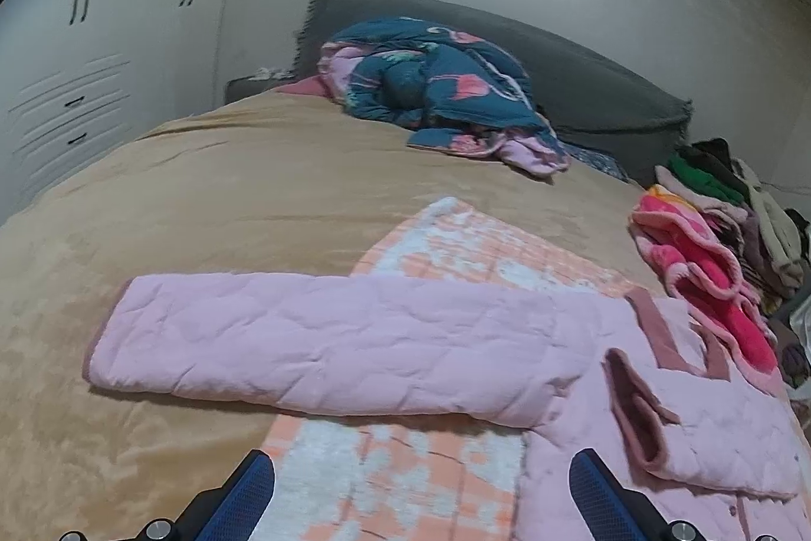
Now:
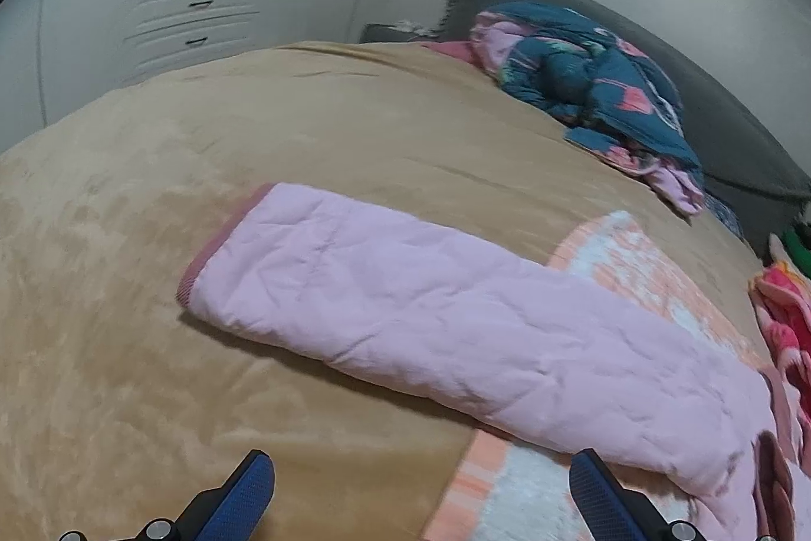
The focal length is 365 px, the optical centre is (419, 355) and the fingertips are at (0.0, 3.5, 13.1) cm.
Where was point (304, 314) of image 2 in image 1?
[153, 366]
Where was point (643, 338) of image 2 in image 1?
[431, 306]
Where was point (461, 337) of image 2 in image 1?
[245, 352]
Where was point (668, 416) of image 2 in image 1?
[453, 364]
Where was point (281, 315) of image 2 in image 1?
[141, 370]
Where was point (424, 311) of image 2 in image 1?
[226, 341]
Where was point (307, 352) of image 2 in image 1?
[158, 389]
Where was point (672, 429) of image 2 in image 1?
[454, 373]
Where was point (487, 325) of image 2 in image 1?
[268, 338]
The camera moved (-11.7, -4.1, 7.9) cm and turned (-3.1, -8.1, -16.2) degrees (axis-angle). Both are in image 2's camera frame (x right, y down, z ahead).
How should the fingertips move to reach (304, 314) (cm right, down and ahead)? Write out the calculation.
In image 1: (153, 366)
Lens distortion: too large to triangulate
Estimated depth ≈ 20.1 cm
Right of the camera ≈ -6.6 cm
Down from the camera ≈ -2.3 cm
Offset = (right, down, depth) - fingertips = (-6.6, -2.3, 20.1) - (0.0, 3.5, 13.1) = (-6.6, -5.8, 7.0) cm
Between the fingers? no
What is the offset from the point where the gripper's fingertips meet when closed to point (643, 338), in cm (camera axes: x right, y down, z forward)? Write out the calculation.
In image 1: (431, 306)
Lens distortion: too large to triangulate
Estimated depth ≈ 27.5 cm
Right of the camera ≈ 19.5 cm
Down from the camera ≈ -1.5 cm
Offset = (right, down, depth) - fingertips = (19.5, -1.5, 27.5) - (0.0, 3.5, 13.1) = (19.5, -5.0, 14.4) cm
Between the fingers? no
